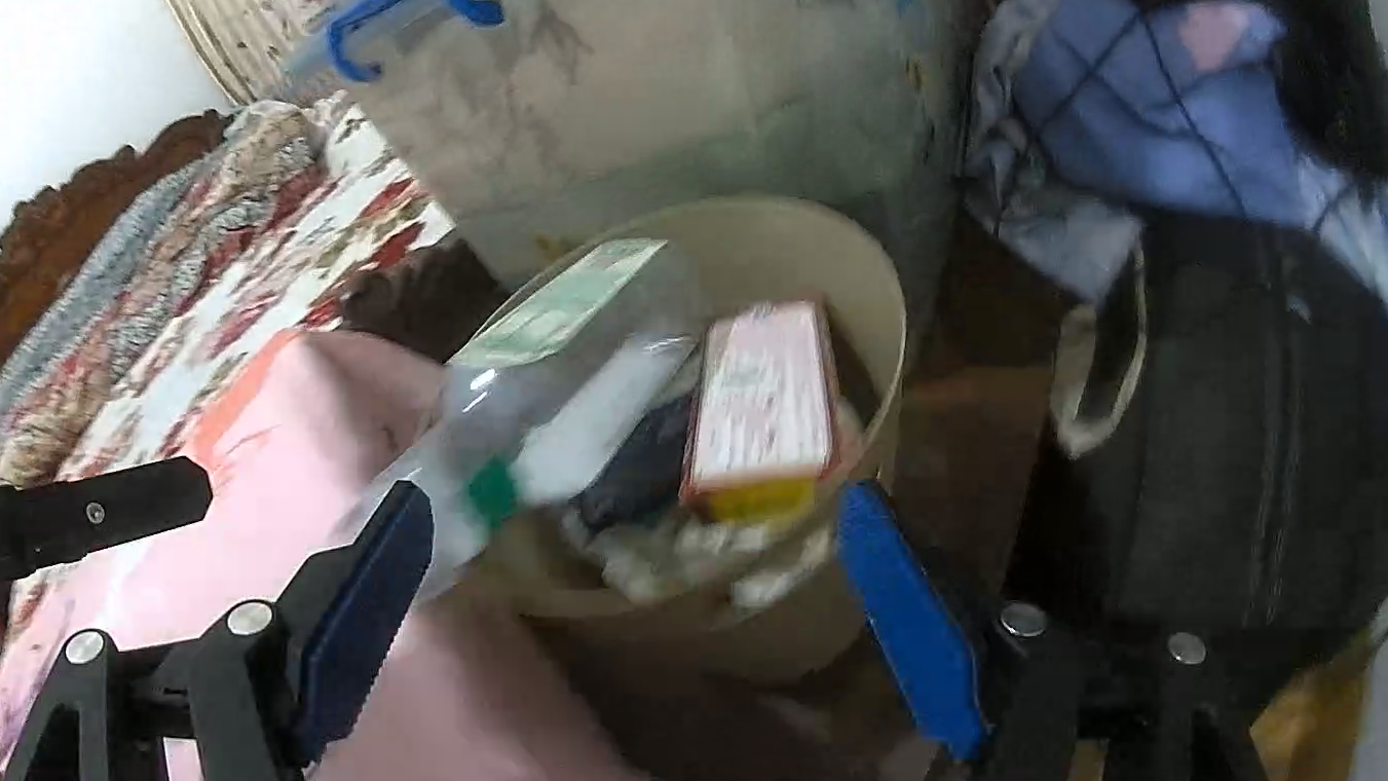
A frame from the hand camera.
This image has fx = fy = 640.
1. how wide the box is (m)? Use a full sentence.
The breadth of the box is about 0.058m.
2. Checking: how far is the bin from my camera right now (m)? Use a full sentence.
In this image, the depth of the bin is roughly 0.236m.
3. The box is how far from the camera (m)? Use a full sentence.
The camera depth at the box is 0.255m.
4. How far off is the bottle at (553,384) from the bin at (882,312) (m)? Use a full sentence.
The segment joining the bin and the bottle has a length of 0.131m.
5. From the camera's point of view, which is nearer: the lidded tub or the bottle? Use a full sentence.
Of the two, the lidded tub and the bottle, the one nearest the camera is the bottle.
